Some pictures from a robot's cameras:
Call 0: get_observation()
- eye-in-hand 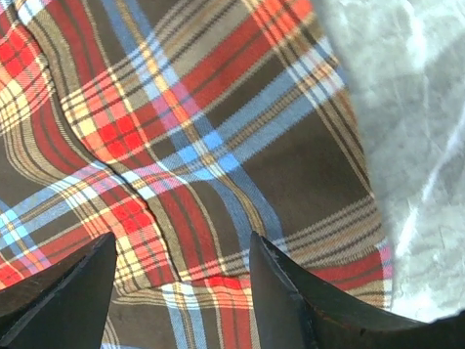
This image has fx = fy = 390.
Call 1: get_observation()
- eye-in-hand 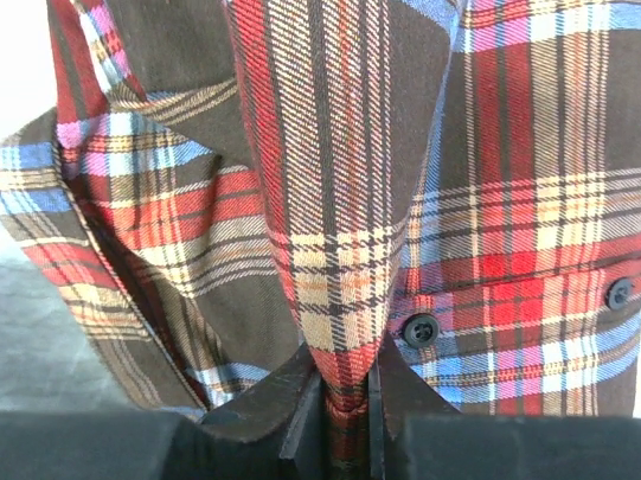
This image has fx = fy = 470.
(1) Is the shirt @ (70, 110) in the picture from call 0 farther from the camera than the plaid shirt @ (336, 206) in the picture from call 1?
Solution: Yes.
